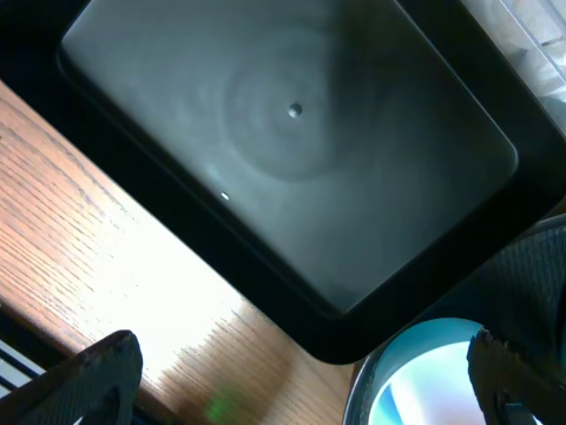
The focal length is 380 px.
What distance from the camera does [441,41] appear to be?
21.2 cm

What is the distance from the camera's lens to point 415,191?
242 mm

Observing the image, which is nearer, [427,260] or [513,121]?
[513,121]

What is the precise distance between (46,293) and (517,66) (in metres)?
0.330

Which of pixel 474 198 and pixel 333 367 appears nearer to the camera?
pixel 474 198

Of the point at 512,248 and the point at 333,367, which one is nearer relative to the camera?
the point at 512,248

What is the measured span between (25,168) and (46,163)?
15 mm

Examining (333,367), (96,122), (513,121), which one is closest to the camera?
(513,121)

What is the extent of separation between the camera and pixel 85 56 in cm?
23.2

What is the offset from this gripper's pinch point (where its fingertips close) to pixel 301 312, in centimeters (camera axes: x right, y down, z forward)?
(0.8, 3.4, 16.5)

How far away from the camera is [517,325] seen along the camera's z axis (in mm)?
261

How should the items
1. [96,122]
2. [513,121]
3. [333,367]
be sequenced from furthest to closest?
[333,367] > [96,122] > [513,121]

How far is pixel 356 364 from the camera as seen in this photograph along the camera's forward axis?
28.1 centimetres

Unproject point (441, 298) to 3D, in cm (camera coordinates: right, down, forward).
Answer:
(9.6, 5.1, 22.5)

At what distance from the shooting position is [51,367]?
27.8 centimetres

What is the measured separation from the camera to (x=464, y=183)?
0.780 ft

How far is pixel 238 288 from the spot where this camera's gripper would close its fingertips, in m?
0.142

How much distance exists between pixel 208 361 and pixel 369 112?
0.694 ft

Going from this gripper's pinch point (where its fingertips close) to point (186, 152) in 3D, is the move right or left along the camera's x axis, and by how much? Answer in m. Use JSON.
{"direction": "left", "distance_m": 0.065}

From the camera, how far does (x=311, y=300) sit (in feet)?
0.878

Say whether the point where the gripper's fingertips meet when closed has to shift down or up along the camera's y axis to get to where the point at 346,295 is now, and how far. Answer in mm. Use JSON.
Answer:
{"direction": "down", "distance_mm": 24}

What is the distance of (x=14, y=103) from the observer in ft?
0.798

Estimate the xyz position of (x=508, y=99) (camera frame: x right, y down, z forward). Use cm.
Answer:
(12.6, -6.3, 20.5)

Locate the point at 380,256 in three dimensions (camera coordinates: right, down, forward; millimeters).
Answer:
(66, 30, 256)

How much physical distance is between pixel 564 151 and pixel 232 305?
224 mm

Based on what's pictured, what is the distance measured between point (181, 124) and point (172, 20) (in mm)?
58

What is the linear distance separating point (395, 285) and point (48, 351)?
25.3 cm
